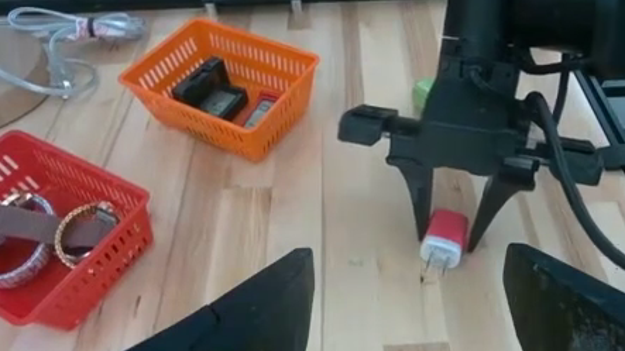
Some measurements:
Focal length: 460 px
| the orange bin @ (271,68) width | 156 mm |
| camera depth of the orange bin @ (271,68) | 459 mm |
